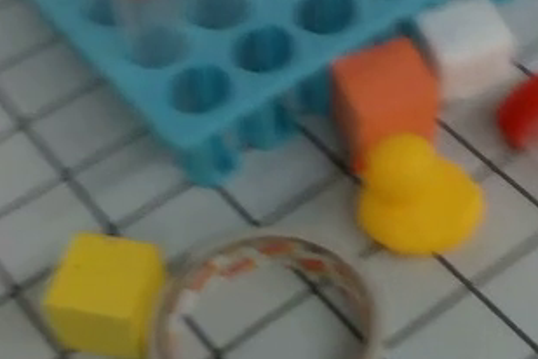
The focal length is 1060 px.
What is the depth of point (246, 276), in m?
0.427
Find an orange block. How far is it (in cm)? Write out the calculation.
Location: (385, 86)
Edge pixels: (337, 119), (437, 79)
Apparent size = √((437 − 337)² + (119 − 79)²) = 108 px
Real size ≈ 4.5 cm
Depth = focal length × real size ÷ apparent size = 1060 × 4.5 ÷ 108 = 44.2 cm
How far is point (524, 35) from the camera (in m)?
0.487
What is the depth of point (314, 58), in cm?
42.6
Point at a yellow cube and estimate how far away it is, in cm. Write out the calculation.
Location: (107, 283)
Edge pixels: (93, 351), (113, 237)
Apparent size = √((113 − 93)² + (351 − 237)²) = 116 px
Real size ≈ 4.5 cm
Depth = focal length × real size ÷ apparent size = 1060 × 4.5 ÷ 116 = 41.1 cm
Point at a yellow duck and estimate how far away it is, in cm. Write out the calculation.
Location: (420, 208)
Edge pixels: (365, 161), (461, 241)
Apparent size = √((461 − 365)² + (241 − 161)²) = 125 px
Real size ≈ 4.9 cm
Depth = focal length × real size ÷ apparent size = 1060 × 4.9 ÷ 125 = 41.6 cm
